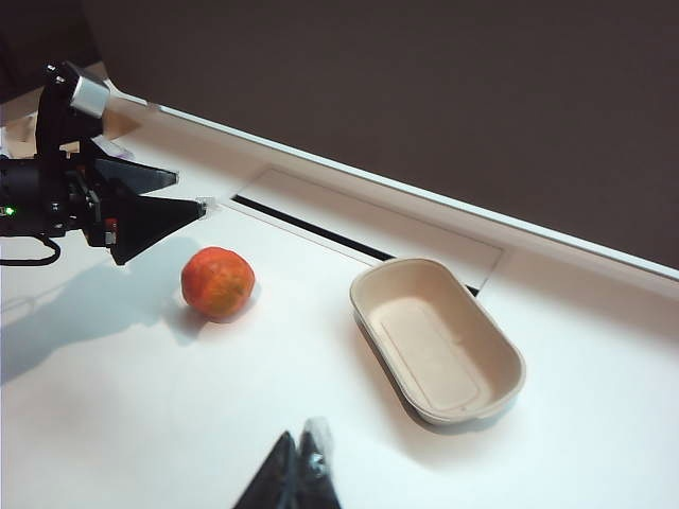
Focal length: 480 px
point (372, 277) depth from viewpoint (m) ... 0.513
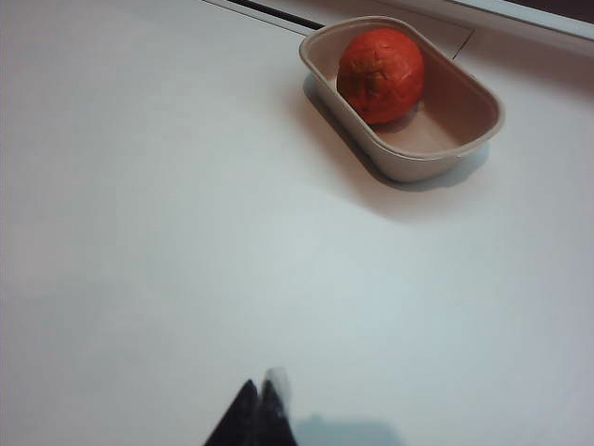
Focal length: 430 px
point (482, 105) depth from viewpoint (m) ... 0.342
